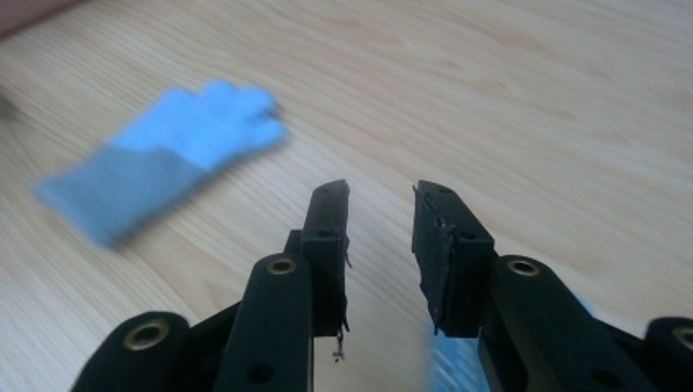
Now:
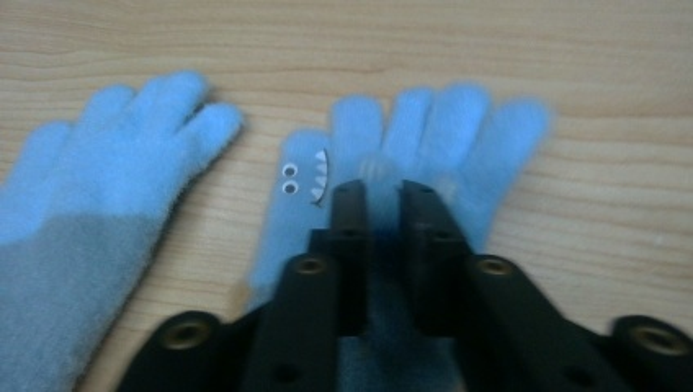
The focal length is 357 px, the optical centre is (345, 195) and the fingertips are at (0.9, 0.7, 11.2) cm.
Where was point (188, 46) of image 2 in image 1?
[281, 73]
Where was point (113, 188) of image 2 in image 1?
[194, 143]
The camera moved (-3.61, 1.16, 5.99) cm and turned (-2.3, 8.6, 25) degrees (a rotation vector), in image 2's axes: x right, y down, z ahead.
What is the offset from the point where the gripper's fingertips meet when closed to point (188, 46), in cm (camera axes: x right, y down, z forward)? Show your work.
Same point in image 1: (281, 73)
Lens distortion: small
Corrected for the turn = (281, 73) rotated by (2.3, -8.6, -25) degrees = (171, 104)
Parallax in y = 104 − 46 = 58 px
Pixels from centre = 104 − 195 = -91 px
Depth = (focal length × move down − pixels from centre × move ahead) / parallax = (357 × 1.16 − (-91) × 5.99) / 58 = (414.12 − (-545.09)) / 58 = 959.21 / 58 = 16.5 cm
Right of the camera = (x − centre x) × depth / focal length = (188 − 345) × 16.5 / 357 = -7.3 cm
Down from the camera = (y − centre y) × depth / focal length = (46 − 195) × 16.5 / 357 = -6.9 cm
Offset = (right, down, depth) − fingertips = (-7.3, -6.9, 16.5) − (0.9, 0.7, 11.2) = (-8.2, -7.6, 5.3) cm
If I closed now, would that point be between the fingertips? no
